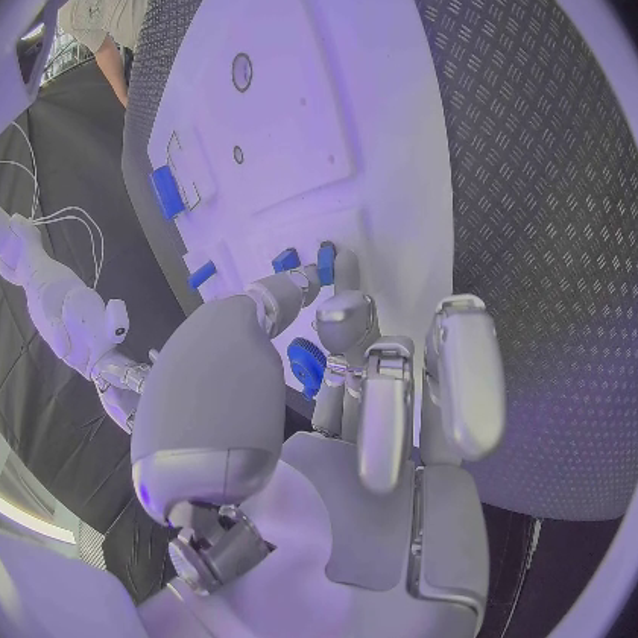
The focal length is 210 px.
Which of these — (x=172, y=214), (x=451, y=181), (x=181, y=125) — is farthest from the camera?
(x=172, y=214)

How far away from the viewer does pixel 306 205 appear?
13.6 cm

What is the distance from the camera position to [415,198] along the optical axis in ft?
0.318

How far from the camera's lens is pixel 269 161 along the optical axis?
0.419 feet

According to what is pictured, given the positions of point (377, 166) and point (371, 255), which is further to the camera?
point (371, 255)

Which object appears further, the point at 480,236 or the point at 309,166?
the point at 309,166

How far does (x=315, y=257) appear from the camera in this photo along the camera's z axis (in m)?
0.149

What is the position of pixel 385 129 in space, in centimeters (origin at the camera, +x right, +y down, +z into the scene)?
(3.5, -7.8, 8.6)

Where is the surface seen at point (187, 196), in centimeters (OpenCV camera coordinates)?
(-15.0, -11.4, 19.1)

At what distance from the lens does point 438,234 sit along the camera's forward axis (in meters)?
0.099

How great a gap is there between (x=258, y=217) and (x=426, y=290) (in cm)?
14.1

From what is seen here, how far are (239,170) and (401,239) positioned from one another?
0.449ft

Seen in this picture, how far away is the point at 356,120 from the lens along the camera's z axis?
90mm

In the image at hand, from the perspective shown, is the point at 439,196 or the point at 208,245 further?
the point at 208,245

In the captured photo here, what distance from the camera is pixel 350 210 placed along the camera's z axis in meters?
0.119

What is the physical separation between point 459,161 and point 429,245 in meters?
0.041

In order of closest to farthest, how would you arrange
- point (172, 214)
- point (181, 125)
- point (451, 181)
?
1. point (451, 181)
2. point (181, 125)
3. point (172, 214)

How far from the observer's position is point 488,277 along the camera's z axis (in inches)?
3.86

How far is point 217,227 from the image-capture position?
0.217 metres

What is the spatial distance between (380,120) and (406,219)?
45mm

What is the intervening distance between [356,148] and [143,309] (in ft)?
4.208

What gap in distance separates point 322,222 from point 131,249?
1.279 metres

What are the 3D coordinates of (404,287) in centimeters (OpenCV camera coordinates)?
(5.6, -1.6, 12.7)
